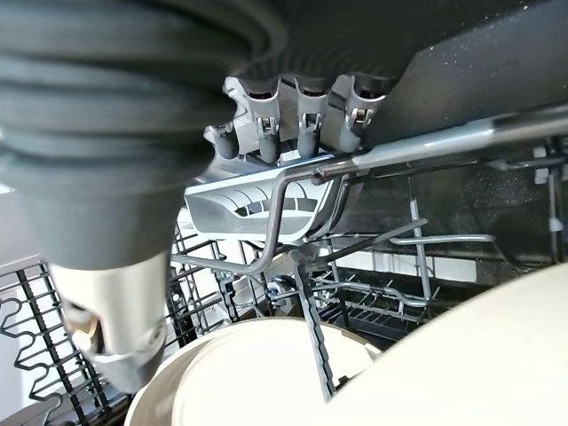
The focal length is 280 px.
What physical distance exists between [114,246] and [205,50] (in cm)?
4.4

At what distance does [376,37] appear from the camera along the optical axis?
0.07 meters

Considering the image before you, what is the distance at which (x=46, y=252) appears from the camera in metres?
0.06

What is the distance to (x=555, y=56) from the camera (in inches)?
5.11

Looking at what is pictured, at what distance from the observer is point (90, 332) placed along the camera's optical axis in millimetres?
76

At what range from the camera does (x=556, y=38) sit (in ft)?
0.41

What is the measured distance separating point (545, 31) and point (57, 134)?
0.20 meters

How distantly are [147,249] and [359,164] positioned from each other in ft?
0.31

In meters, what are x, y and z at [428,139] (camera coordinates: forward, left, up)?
(0.099, -0.056, 0.031)

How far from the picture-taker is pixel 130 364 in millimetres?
90

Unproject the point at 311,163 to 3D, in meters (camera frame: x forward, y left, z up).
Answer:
(0.134, -0.019, 0.030)

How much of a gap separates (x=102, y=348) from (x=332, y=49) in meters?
0.10

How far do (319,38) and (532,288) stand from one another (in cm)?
9.2

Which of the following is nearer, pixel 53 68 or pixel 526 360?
pixel 53 68

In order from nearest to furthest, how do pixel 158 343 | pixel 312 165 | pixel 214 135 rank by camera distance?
pixel 158 343 < pixel 312 165 < pixel 214 135

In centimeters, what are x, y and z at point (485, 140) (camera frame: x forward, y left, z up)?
(8.7, -6.7, 2.7)

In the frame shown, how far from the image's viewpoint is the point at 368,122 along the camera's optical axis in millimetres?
135

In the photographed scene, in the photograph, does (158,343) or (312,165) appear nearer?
(158,343)

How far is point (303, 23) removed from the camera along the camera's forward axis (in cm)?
5.7

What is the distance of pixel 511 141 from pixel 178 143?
0.10 metres

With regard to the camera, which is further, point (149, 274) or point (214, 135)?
point (214, 135)

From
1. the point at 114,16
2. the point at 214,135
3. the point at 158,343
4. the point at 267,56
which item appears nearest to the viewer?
the point at 114,16

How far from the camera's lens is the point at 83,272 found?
64mm
